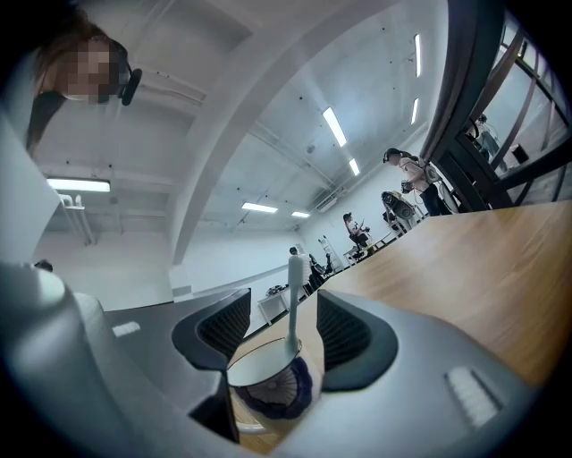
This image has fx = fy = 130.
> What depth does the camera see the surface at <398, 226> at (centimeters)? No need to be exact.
242 centimeters
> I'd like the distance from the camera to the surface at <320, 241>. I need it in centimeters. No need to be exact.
498 centimeters
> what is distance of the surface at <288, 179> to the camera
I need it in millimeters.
3539 millimeters
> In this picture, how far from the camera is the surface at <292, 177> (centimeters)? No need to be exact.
355 centimeters
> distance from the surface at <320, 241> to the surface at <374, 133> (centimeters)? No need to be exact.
418 centimeters
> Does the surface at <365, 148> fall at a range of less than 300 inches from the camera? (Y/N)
Y
